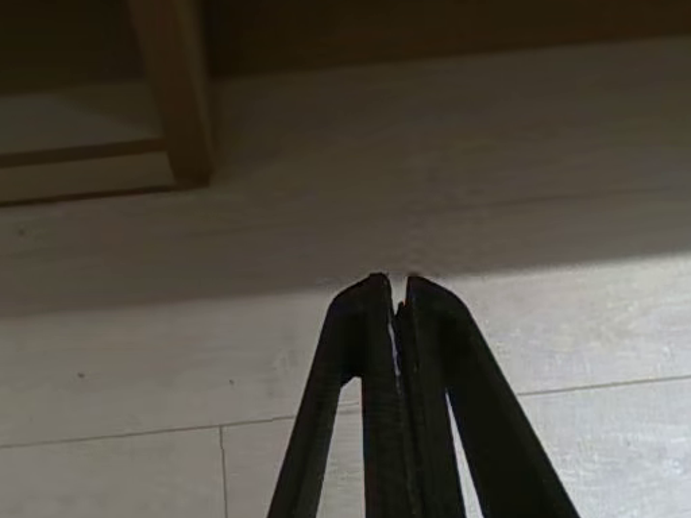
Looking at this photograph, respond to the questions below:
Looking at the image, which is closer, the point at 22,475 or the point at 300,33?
the point at 22,475

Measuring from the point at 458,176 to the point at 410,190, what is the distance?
5.0 centimetres

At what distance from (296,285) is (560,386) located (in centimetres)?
25.2

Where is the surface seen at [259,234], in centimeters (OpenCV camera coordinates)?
(-8.0, -2.3, 83.9)

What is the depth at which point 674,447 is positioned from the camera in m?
0.729

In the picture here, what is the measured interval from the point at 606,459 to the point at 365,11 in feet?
1.786

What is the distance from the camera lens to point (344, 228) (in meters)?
0.842

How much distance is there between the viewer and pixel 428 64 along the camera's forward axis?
0.947m

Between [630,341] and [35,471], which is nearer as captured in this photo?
[35,471]

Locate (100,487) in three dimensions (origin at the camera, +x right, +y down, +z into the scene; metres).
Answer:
(-0.202, 0.190, 0.709)

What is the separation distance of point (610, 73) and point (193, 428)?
0.562 metres

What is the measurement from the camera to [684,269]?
2.683 ft

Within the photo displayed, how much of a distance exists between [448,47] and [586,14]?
0.516 feet

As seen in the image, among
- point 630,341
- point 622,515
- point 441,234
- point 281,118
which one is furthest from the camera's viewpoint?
point 281,118

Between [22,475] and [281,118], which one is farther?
[281,118]

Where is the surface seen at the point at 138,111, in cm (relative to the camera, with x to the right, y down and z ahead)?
(-19.0, -13.5, 81.8)

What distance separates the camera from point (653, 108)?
2.996 ft

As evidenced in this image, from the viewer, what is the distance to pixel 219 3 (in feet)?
3.255

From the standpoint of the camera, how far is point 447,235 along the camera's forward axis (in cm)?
83.8

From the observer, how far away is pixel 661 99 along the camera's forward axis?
91.9cm

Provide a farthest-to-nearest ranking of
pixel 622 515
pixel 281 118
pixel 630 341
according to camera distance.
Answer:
pixel 281 118
pixel 630 341
pixel 622 515

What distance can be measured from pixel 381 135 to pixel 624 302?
0.946ft

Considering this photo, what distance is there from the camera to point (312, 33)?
970 mm
